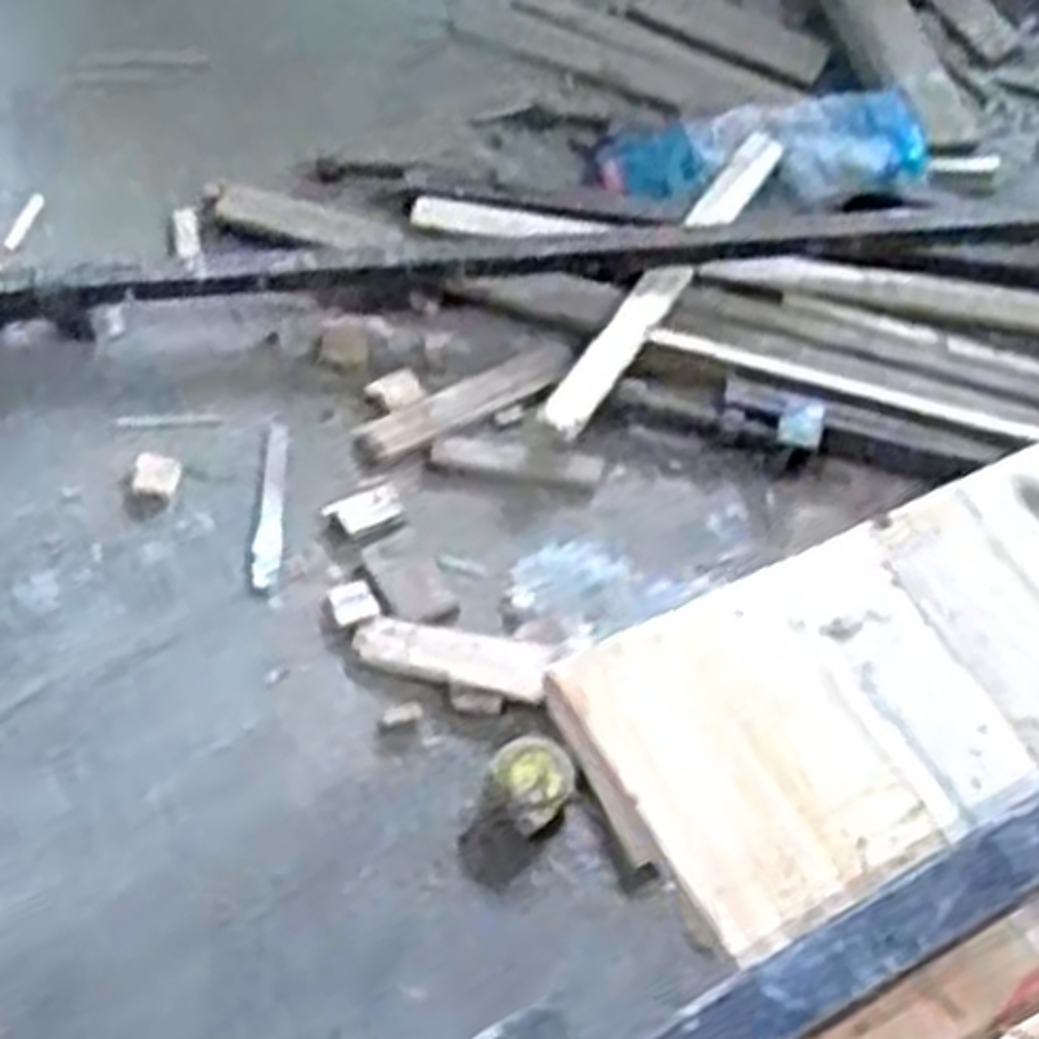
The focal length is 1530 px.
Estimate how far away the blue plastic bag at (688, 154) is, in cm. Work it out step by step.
Endpoints: (596, 181), (925, 139)
True size ~ 35.7 cm
Size in pixels = sqrt((925 - 596)**2 + (181 - 139)**2) = 332 px
Depth = focal length * true size / size in pixels = 1530 * 35.7 / 332 = 164.5 cm
